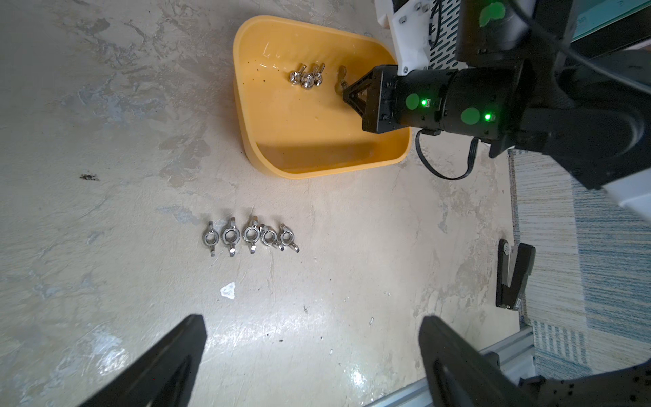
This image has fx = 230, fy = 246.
### What is the depth gap between the gripper fingertips and the yellow tub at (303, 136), along the approach direction only? Roughly is fine. Tell me briefly.
Looks like 26 centimeters.

### Is the yellow tub within 3.7 centimeters of the gripper's line of approach? Answer yes or no.
Yes.

